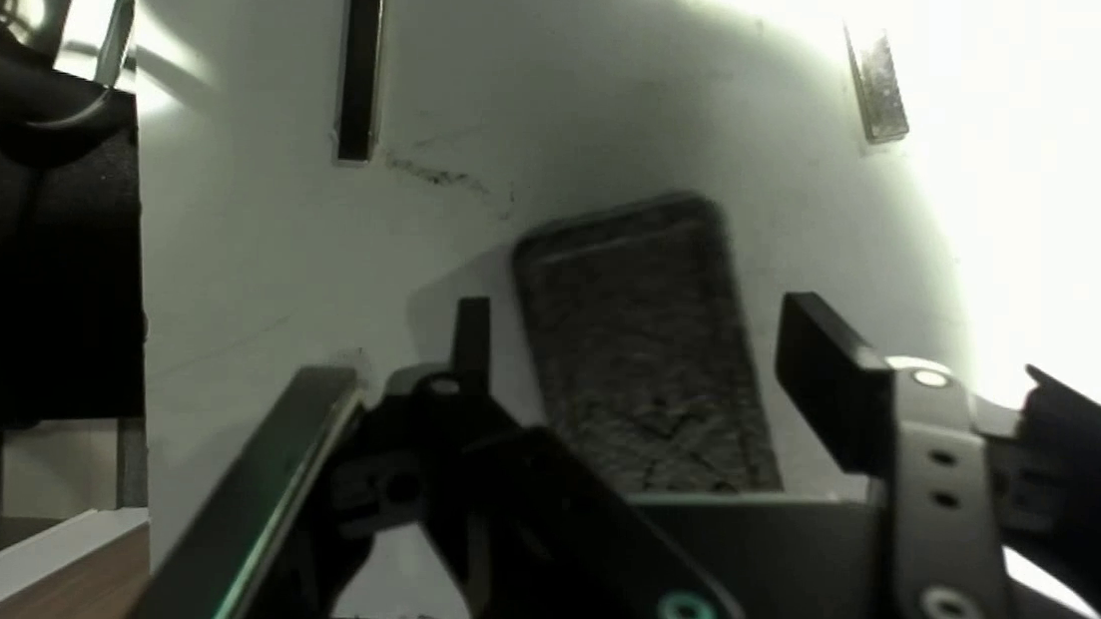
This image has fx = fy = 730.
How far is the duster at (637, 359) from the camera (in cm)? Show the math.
Real span ~ 6.0 cm
Edges: (537, 382), (746, 336)
Span in the image = sqrt((746 - 537)**2 + (382 - 336)**2) = 214 px
Distance from the camera = focal length * real span / span in the image = 730 * 6.0 / 214 = 20.5 cm
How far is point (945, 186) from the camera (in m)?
0.196
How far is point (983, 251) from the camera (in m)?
0.193
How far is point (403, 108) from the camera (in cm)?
22.4
